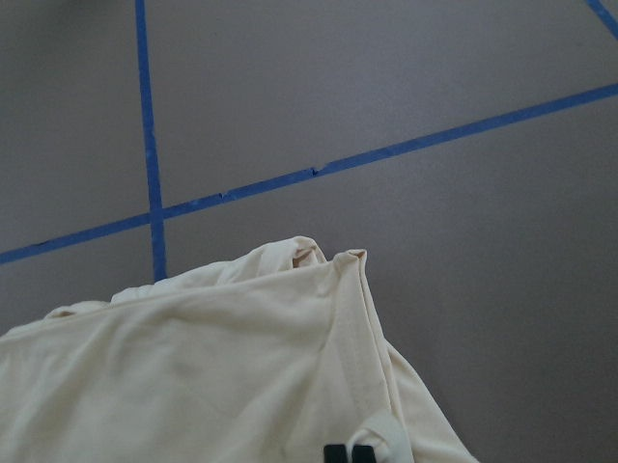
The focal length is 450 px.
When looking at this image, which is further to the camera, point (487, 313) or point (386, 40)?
point (386, 40)

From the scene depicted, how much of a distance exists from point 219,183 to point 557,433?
0.273 meters

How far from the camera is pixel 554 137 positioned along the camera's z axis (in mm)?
325

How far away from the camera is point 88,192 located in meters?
0.363

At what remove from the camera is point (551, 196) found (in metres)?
0.305

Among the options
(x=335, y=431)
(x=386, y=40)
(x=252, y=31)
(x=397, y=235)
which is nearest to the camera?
(x=335, y=431)

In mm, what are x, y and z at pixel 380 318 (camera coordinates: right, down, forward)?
(45, 57, 284)

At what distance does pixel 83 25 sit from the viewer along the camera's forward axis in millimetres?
467

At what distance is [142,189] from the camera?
35.6cm

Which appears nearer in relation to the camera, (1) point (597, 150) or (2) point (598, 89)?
(1) point (597, 150)

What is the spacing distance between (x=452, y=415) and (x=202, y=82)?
333 mm

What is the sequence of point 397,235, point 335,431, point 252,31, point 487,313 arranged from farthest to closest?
point 252,31 → point 397,235 → point 487,313 → point 335,431

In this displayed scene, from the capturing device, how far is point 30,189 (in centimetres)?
37.4

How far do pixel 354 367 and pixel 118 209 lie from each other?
220 millimetres

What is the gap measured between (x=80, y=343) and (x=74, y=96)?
249mm

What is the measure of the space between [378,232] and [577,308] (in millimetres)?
130

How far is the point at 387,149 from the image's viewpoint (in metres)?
0.342

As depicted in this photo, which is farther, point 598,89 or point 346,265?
point 598,89

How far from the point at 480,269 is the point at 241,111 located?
0.229 meters

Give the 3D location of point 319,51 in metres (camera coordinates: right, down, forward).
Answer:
(0.008, -0.160, 0.400)

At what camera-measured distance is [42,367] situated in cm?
28.7

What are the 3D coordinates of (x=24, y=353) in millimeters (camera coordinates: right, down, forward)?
(-188, 82, 293)

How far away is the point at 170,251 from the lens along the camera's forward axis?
32.6 cm
